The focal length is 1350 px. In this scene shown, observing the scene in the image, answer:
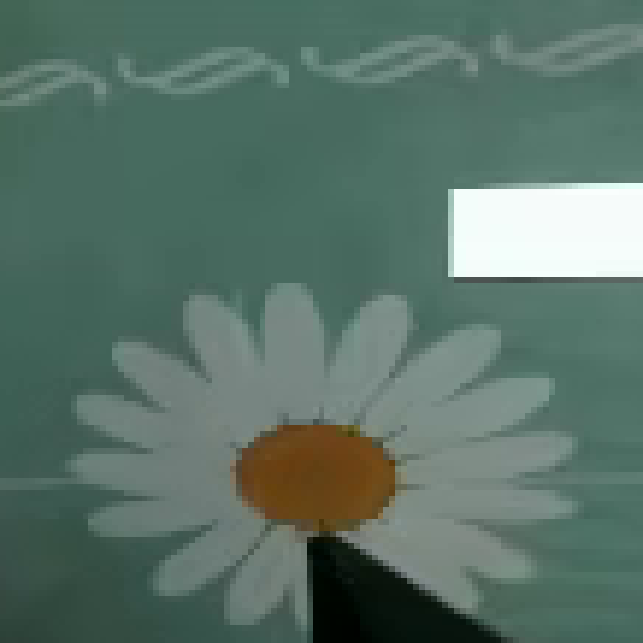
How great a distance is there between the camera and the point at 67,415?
326 millimetres

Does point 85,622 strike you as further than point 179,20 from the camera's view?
Yes

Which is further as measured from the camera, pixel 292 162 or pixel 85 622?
pixel 85 622

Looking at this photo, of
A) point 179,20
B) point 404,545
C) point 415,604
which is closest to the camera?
point 415,604

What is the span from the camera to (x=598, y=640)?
36.7cm

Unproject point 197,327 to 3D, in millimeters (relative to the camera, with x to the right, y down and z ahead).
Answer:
(-28, 1, 310)

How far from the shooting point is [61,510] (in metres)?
0.346

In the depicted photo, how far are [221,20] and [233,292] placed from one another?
65mm

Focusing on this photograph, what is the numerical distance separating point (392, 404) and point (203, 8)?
0.108 metres

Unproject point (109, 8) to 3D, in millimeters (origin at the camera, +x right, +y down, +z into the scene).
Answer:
(-42, -62, 263)

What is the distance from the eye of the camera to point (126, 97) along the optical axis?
275 mm

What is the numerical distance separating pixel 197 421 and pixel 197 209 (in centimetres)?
6.0

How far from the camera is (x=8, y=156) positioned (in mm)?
282

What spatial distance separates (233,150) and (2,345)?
0.076 meters

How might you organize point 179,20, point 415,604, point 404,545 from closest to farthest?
point 415,604
point 179,20
point 404,545

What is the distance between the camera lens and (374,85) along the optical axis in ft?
0.905

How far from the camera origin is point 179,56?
27.0 cm

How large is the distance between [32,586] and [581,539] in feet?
0.473

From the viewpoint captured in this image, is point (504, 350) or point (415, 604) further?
point (504, 350)

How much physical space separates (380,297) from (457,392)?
0.033 meters

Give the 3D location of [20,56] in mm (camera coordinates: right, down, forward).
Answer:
(-60, -54, 268)

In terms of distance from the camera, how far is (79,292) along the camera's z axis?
0.303 metres

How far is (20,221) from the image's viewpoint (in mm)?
292
